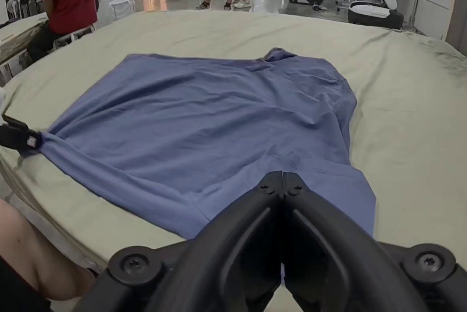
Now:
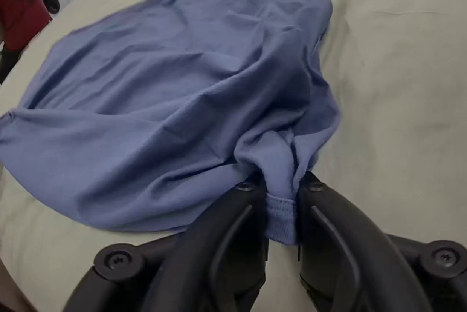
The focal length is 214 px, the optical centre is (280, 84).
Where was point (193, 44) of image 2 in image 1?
[285, 105]
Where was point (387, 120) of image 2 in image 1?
[376, 156]
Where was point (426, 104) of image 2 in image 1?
[394, 153]
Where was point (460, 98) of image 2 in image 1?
[412, 153]
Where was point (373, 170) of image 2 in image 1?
[369, 172]
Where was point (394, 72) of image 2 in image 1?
[382, 138]
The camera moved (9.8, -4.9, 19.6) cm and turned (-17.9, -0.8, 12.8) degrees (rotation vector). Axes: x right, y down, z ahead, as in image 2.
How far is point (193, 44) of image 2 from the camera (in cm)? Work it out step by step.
In image 1: (285, 105)
Lens distortion: too large to triangulate
Depth by eye ≈ 21.0 cm
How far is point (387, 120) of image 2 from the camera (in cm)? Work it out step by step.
In image 1: (376, 156)
Lens distortion: too large to triangulate
Depth by eye ≈ 14.1 cm
